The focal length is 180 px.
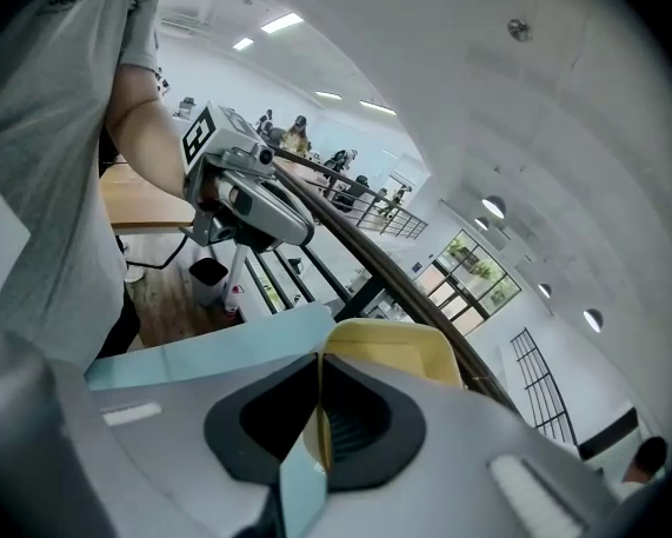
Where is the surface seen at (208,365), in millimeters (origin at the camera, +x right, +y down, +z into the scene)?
(-281, 219, 315)

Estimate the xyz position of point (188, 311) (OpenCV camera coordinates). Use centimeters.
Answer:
(-107.0, 31.7, 104.5)

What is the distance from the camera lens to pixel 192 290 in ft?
3.585

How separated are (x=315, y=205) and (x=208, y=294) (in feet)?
3.318

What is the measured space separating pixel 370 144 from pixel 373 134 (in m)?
0.340

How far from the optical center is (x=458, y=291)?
21.565 feet

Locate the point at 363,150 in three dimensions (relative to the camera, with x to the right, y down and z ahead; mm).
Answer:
(928, -3830, 5135)

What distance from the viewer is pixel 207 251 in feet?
4.981

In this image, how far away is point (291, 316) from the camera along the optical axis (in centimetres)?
54.7

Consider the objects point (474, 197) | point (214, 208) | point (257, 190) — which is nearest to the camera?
point (257, 190)

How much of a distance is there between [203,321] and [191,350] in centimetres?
101.4

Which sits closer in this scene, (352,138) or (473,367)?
(473,367)

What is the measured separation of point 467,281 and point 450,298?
3.258 feet

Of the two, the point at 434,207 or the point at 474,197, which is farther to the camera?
the point at 434,207

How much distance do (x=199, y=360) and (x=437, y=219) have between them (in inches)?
313.35

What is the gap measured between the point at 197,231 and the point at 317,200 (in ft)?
2.028

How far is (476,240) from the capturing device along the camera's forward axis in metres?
5.898

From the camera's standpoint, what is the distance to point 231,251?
152.8cm

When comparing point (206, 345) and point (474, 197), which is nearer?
point (206, 345)

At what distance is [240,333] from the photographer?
41.2cm

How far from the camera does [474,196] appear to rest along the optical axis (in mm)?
5035

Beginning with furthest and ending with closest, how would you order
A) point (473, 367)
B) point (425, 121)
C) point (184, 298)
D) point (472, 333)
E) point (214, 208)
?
point (472, 333), point (425, 121), point (184, 298), point (473, 367), point (214, 208)

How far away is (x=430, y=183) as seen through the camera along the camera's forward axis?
14.737 ft
